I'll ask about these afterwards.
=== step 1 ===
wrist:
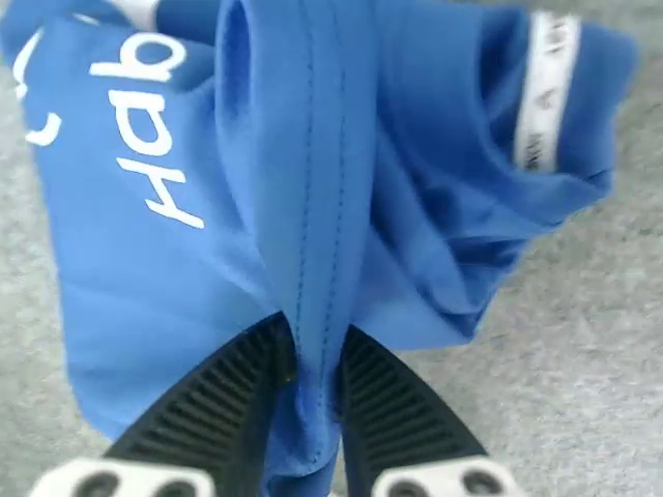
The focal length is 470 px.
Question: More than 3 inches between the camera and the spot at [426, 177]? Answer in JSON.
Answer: {"result": true}

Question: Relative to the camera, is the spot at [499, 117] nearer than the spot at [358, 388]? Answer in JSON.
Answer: {"result": false}

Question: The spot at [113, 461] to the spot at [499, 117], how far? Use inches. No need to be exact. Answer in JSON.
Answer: {"result_in": 5}

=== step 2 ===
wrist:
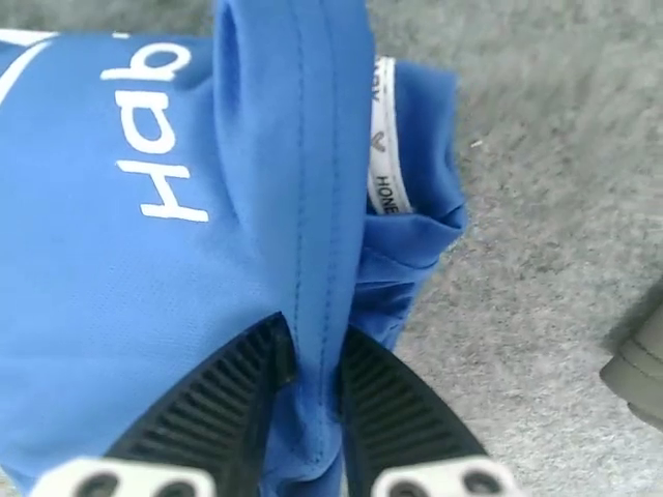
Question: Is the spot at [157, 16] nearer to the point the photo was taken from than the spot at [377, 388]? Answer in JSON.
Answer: {"result": false}

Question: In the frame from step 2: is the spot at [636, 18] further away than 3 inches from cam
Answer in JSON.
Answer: {"result": true}

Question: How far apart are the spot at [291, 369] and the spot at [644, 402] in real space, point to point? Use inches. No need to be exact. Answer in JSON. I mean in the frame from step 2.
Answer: {"result_in": 5}

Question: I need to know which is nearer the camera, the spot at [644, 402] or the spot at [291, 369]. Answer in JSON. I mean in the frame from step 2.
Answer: {"result": "spot at [291, 369]"}

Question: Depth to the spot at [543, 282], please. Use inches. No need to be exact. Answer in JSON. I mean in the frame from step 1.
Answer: {"result_in": 8}

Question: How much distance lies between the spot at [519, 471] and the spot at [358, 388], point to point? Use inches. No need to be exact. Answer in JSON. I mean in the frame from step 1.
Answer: {"result_in": 8}

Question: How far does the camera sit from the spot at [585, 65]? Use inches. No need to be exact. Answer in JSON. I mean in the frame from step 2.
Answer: {"result_in": 5}

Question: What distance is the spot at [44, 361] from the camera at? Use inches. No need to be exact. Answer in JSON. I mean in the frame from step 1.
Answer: {"result_in": 9}

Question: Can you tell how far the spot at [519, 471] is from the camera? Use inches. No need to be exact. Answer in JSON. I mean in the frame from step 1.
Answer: {"result_in": 10}

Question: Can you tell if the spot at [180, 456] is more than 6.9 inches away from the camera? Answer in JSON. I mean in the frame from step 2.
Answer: {"result": false}

